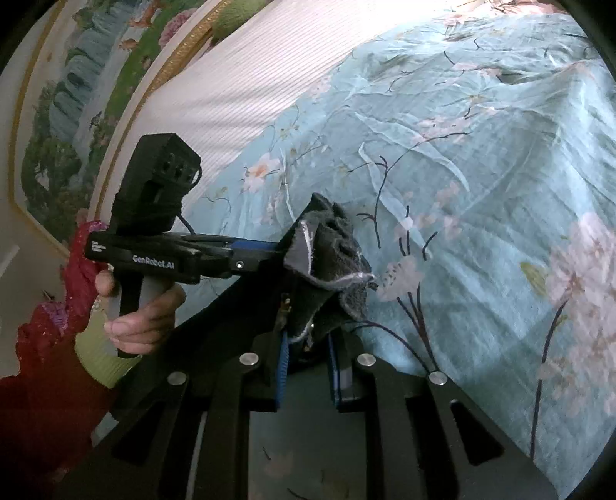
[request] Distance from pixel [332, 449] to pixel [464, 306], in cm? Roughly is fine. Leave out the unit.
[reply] 9
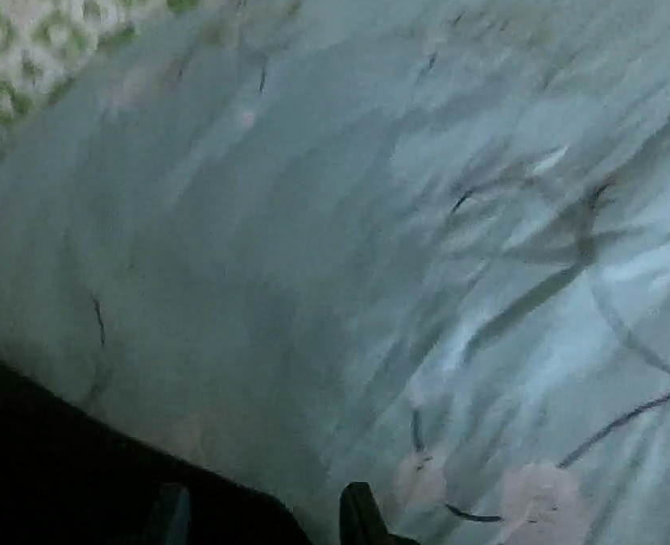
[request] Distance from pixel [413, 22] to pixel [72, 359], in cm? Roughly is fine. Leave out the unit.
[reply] 24
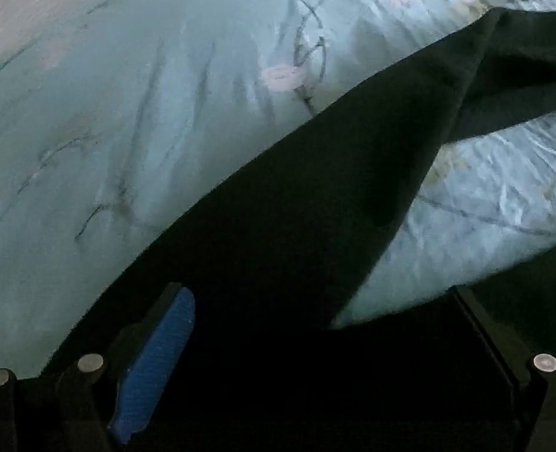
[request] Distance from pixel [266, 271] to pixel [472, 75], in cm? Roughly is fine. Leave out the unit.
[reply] 17
